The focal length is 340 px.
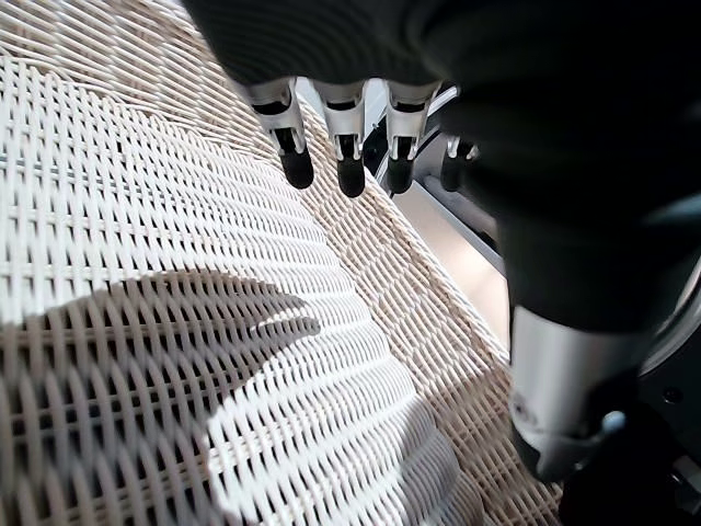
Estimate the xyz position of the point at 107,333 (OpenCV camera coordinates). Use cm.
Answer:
(-8.9, 1.8, 12.2)

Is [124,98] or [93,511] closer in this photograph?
[93,511]

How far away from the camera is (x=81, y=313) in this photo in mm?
119

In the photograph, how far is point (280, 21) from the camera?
6.2cm

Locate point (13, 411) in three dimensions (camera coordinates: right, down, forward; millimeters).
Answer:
(-93, 35, 92)

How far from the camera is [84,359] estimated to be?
11.2cm

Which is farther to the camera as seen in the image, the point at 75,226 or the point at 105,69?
the point at 105,69

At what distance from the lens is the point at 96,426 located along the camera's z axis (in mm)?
103

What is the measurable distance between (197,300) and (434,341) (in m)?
0.16

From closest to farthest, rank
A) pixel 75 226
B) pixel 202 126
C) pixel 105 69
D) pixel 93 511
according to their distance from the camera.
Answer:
pixel 93 511
pixel 75 226
pixel 105 69
pixel 202 126

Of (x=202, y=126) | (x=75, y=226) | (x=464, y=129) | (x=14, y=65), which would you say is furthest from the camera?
(x=202, y=126)

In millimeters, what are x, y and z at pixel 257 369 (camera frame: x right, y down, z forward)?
(-47, 41, 161)

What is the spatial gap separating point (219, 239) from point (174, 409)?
0.352 ft

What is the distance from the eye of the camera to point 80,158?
16.5cm

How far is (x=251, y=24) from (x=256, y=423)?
0.13 metres

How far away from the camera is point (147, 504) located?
99 mm

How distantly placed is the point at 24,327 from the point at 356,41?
0.13 meters

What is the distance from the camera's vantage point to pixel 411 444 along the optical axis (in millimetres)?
210

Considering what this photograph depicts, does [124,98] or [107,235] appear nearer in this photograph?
[107,235]

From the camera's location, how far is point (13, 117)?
0.492 feet

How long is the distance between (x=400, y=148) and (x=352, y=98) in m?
0.04

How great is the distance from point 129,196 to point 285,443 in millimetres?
143

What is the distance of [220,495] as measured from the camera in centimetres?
11.4
